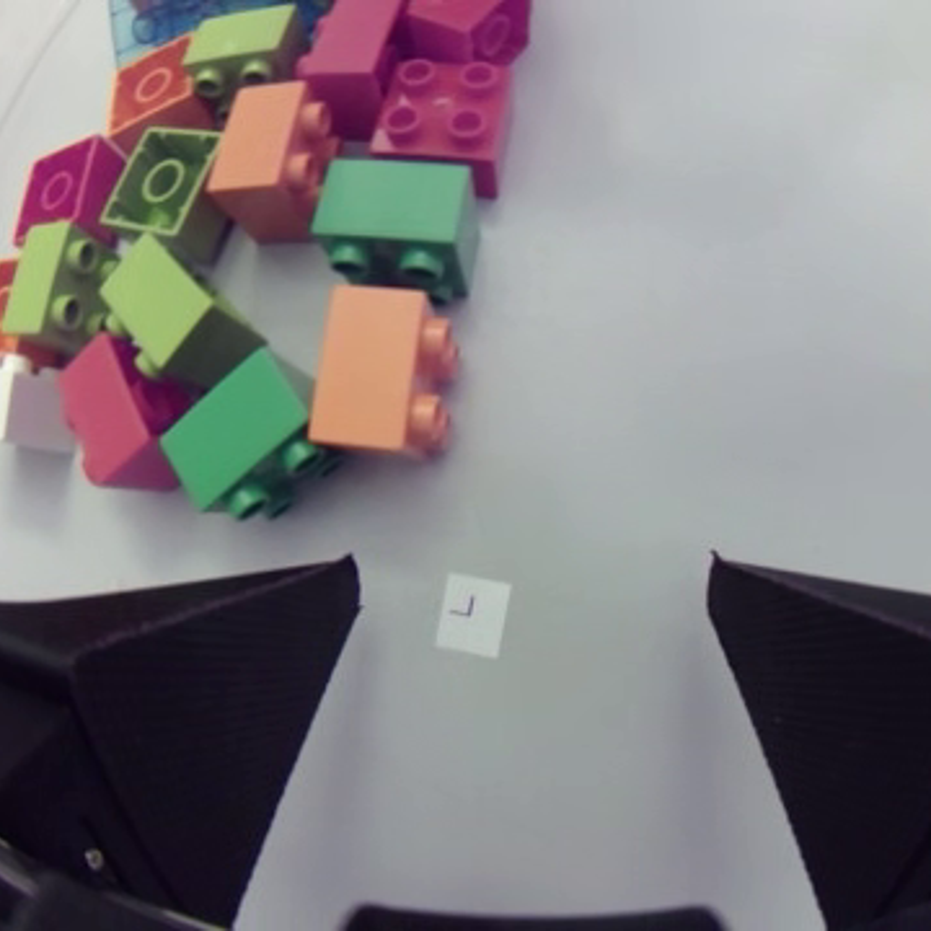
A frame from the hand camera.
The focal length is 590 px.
In pixel coordinates, is x of the green brick at [234, 438] minus x of the orange brick at [378, 365] negative or positive?
Answer:
negative
A scanner reads this picture one horizontal line at a time, beginning with the top line. Which of the green brick at [234, 438] or the small white marker at [471, 614] does it reach first?
Answer:
the green brick
If the green brick at [234, 438] tows the orange brick at [378, 365] behind it, which way is the pair heading in the image, left or right?
Answer:
left
Would a line sliding down from the top of the photo reach the small white marker at [471, 614] before the green brick at [234, 438]?
Answer:
no
